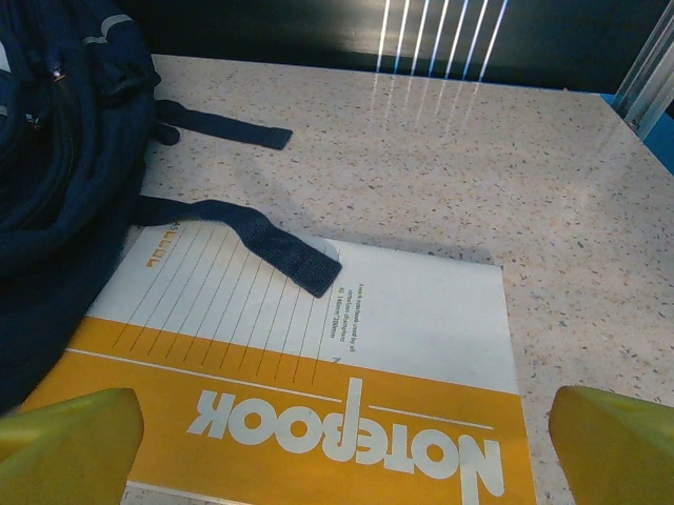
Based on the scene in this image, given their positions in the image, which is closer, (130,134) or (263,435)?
(263,435)

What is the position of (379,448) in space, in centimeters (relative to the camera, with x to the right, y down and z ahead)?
(1.6, 7.6, 16.1)

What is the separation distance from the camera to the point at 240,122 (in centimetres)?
31.9

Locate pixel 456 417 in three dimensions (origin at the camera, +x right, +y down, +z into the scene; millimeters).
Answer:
(50, 68, 173)

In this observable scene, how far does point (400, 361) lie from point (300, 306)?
55 millimetres

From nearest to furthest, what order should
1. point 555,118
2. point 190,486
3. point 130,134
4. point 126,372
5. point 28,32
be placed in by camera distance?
point 190,486 → point 126,372 → point 130,134 → point 28,32 → point 555,118

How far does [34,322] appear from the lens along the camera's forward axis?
0.594 feet

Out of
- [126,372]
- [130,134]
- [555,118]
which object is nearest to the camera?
[126,372]

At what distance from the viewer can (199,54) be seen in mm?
416

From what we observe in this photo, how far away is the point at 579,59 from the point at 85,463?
517 millimetres

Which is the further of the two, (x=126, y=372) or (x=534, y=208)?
(x=534, y=208)

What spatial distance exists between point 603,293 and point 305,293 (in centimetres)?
16.7

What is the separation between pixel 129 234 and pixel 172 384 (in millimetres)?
99

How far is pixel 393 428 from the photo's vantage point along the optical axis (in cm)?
16.7

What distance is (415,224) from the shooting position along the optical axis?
0.838 ft

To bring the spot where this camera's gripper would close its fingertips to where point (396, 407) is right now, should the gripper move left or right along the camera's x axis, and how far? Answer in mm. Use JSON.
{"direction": "right", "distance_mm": 23}

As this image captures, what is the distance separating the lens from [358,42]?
0.411 metres

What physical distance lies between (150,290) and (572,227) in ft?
0.842

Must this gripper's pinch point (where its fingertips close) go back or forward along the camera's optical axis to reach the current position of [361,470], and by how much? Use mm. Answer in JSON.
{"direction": "forward", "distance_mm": 62}

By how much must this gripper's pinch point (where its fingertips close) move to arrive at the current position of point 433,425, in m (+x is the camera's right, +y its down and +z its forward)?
(0.038, 0.035, 0.076)

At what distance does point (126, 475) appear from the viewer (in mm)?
89

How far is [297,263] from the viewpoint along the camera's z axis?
21.7 cm

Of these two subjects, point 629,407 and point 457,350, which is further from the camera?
point 457,350

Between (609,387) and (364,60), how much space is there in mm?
366

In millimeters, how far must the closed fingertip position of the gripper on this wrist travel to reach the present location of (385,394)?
90

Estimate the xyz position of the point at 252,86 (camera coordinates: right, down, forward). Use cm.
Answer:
(-7.6, -15.0, 36.3)

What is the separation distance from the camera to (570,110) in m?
0.389
